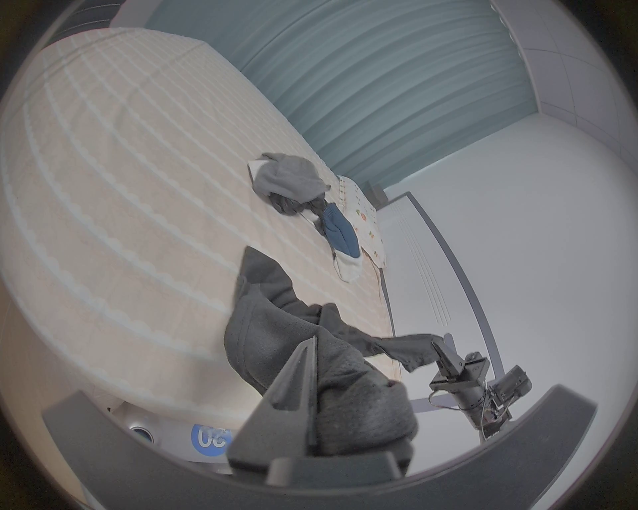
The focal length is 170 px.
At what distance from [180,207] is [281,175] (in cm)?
25.4

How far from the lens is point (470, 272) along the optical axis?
2.223 feet

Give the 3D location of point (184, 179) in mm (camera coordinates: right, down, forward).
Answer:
(-256, -144, 263)

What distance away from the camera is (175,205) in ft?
0.776

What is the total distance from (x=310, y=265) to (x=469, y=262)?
0.824 metres

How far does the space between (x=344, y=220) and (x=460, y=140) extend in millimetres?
1690

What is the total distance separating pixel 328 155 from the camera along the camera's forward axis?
4.778 ft

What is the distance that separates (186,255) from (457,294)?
0.987 metres

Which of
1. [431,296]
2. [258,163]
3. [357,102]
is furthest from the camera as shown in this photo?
[357,102]

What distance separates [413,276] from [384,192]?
1065mm

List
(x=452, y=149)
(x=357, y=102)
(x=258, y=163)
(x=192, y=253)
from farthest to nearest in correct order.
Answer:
(x=452, y=149) → (x=357, y=102) → (x=258, y=163) → (x=192, y=253)

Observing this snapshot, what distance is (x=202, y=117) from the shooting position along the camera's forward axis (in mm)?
349

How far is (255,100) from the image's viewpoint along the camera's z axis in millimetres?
717

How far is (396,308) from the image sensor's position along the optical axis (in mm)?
840

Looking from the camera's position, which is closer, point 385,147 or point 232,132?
point 232,132

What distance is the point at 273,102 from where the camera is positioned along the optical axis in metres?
1.123

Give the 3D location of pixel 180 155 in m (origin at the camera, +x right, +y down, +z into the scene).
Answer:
(-0.286, -0.206, 0.268)

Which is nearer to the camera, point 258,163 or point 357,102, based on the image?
point 258,163

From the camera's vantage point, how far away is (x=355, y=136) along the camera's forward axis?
131.3cm

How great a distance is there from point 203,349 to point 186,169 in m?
0.333

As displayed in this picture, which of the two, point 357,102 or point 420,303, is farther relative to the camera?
point 357,102

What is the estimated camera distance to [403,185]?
1.502 meters

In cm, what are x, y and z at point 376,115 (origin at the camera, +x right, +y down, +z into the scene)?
(48.9, -116.6, 115.6)
